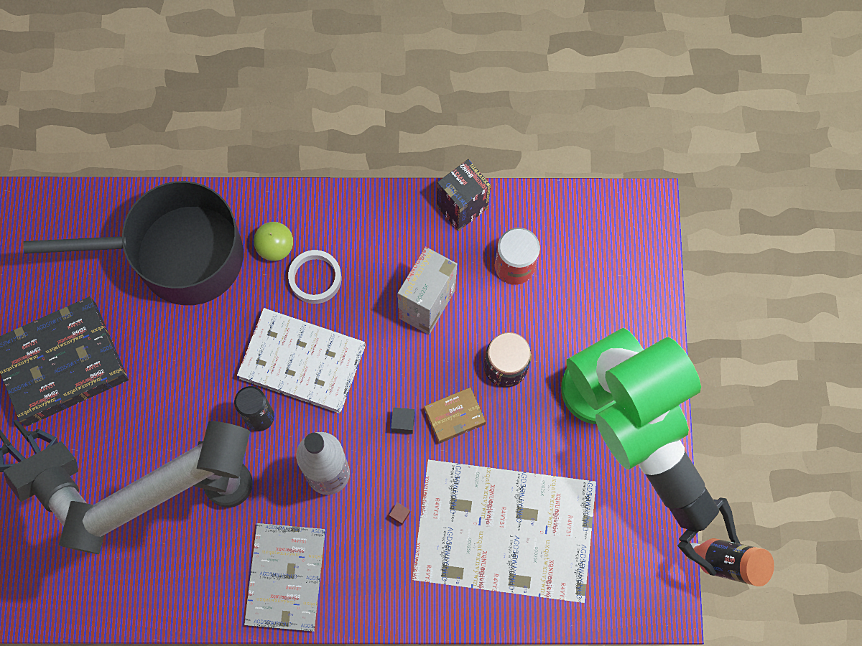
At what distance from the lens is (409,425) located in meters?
2.225

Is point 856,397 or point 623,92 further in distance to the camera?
point 623,92

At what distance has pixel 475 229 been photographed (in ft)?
7.755

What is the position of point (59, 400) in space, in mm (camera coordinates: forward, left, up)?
(2225, 647, -136)

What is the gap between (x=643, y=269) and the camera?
7.691ft

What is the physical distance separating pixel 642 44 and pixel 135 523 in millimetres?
1902

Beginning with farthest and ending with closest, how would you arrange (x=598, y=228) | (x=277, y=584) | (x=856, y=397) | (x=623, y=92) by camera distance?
(x=623, y=92)
(x=856, y=397)
(x=598, y=228)
(x=277, y=584)

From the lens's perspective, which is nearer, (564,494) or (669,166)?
(564,494)

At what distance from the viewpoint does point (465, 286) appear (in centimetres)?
233.3

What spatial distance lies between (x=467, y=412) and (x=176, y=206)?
2.174ft

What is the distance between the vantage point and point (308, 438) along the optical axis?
6.400ft

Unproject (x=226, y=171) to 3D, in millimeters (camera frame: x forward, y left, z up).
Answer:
(3251, 521, 385)

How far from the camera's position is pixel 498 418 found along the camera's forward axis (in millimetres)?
2267

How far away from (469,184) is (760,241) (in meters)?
1.216

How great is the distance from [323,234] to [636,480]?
72.2 centimetres

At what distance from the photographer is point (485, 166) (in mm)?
3259

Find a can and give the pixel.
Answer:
(254, 408)

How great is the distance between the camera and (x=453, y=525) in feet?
7.268
